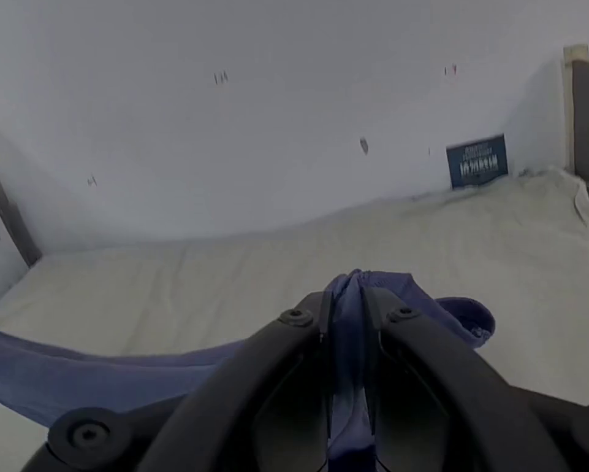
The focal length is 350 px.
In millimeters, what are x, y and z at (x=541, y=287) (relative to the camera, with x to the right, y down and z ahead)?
(411, 114, 500)

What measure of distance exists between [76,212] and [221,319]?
92.3 centimetres

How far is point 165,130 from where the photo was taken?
992mm

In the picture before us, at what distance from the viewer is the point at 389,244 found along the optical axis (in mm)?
792

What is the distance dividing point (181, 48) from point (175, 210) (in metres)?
0.52

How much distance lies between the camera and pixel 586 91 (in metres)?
0.56

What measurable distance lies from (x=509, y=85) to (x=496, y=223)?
39.6 centimetres

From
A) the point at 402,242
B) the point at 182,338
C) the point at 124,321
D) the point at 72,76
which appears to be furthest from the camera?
the point at 72,76

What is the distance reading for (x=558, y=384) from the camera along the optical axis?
0.36 m

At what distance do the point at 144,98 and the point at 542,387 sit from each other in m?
1.15

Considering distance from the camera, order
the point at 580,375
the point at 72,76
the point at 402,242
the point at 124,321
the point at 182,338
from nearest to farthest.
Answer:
the point at 580,375 → the point at 182,338 → the point at 402,242 → the point at 124,321 → the point at 72,76

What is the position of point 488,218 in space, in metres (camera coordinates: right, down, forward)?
(0.443, -0.023, 0.722)

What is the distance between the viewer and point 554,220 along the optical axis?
0.60 meters

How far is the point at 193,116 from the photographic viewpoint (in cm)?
95.3

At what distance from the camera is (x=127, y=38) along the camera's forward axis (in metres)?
0.85

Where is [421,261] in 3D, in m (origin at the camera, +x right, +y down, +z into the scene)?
(0.260, 0.060, 0.700)

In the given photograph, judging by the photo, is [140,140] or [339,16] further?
[140,140]

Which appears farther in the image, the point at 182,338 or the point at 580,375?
the point at 182,338

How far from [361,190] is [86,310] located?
884mm

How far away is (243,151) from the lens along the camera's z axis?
985 mm

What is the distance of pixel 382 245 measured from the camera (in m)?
0.80

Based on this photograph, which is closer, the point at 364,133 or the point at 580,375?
the point at 580,375

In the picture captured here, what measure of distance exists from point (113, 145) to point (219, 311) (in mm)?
687
